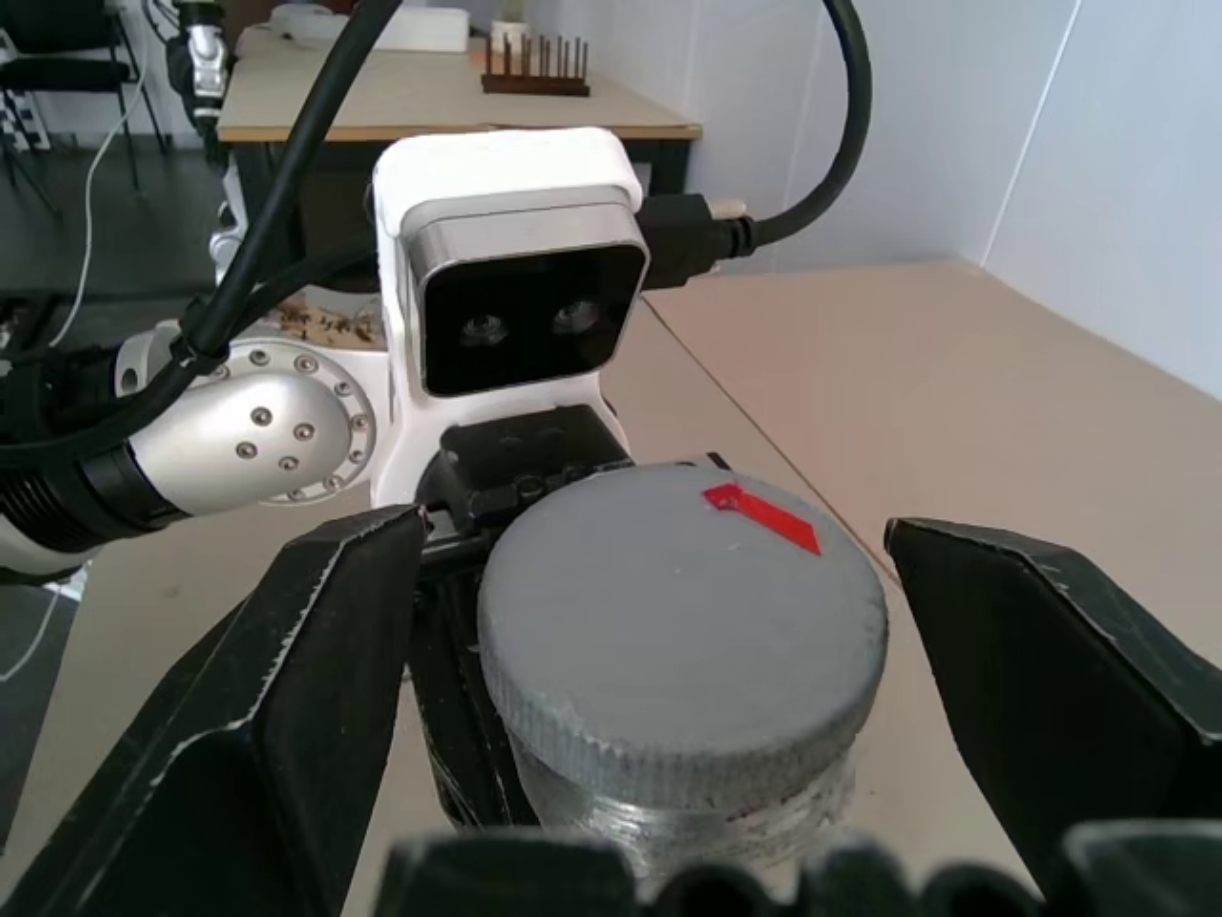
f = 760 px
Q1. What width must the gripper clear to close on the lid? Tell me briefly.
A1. Around 48 millimeters, I'd say.

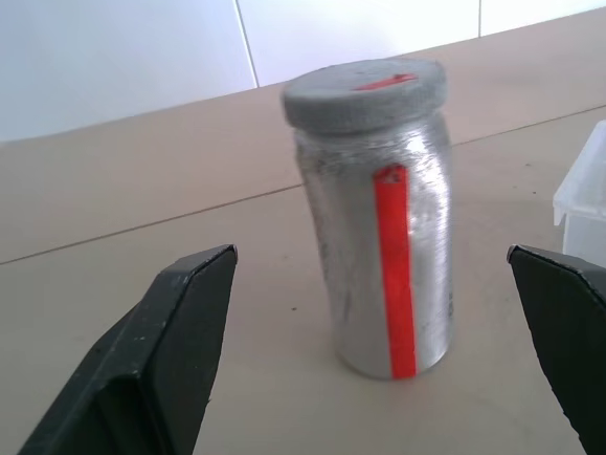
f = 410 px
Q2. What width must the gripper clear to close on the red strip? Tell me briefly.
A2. Around 10 millimeters, I'd say.

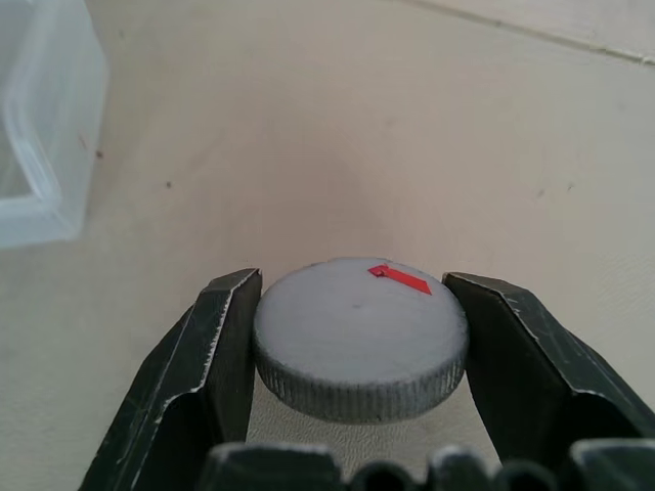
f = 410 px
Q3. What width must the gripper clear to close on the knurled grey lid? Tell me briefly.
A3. Around 42 millimeters, I'd say.

